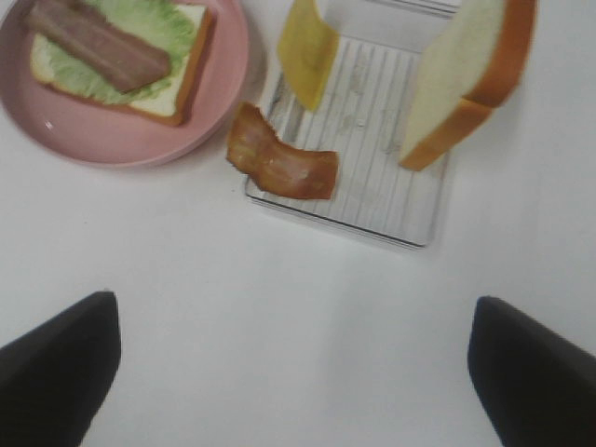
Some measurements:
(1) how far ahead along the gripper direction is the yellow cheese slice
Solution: 282 mm.
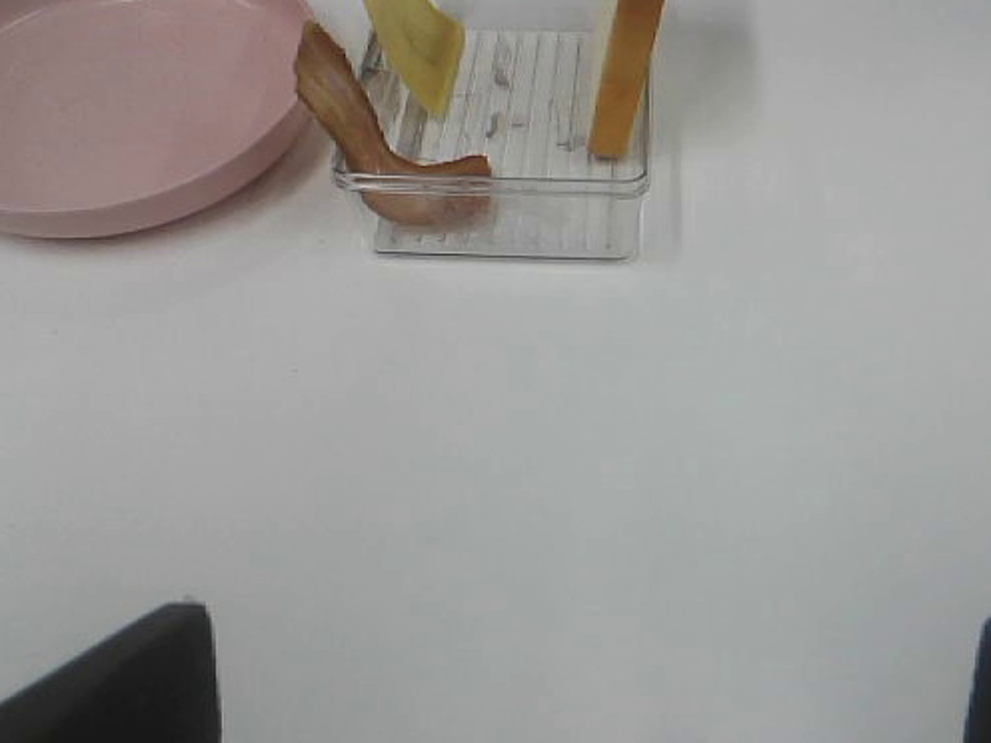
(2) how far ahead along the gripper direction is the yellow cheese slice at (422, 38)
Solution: 434 mm.
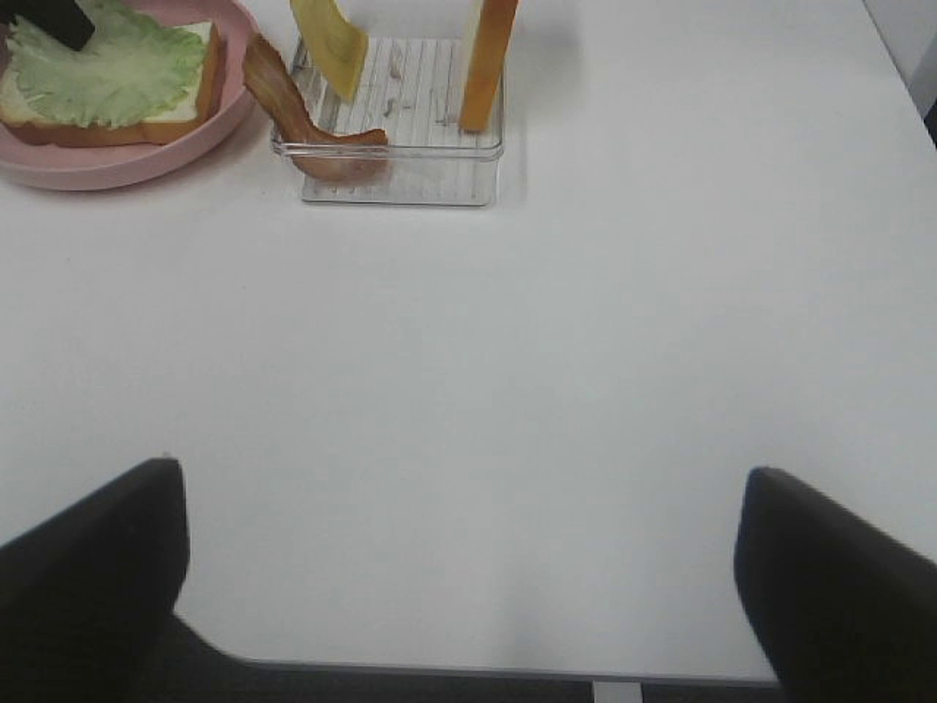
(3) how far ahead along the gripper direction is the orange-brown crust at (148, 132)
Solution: 380 mm.
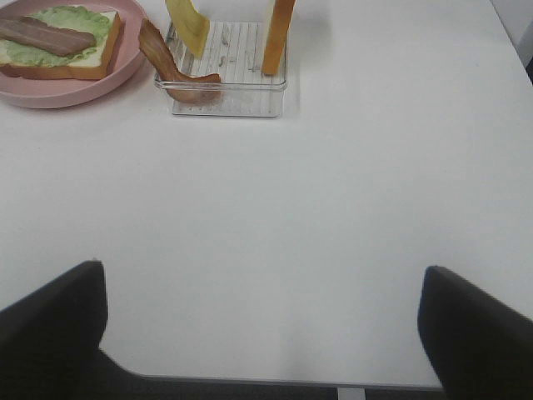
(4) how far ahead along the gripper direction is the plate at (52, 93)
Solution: 372 mm.
